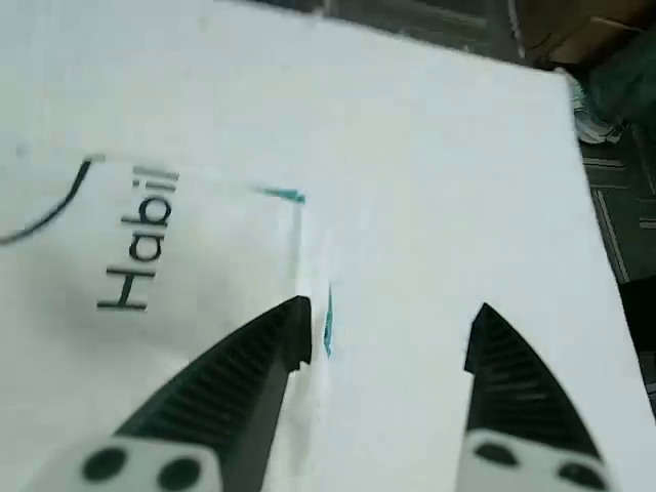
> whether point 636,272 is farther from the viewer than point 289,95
Yes.
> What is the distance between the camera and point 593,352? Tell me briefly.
I'd say 31.0 centimeters.
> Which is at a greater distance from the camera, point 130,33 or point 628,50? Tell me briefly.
The more distant is point 628,50.
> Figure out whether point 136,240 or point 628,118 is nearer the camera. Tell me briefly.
Point 136,240 is the nearer one.
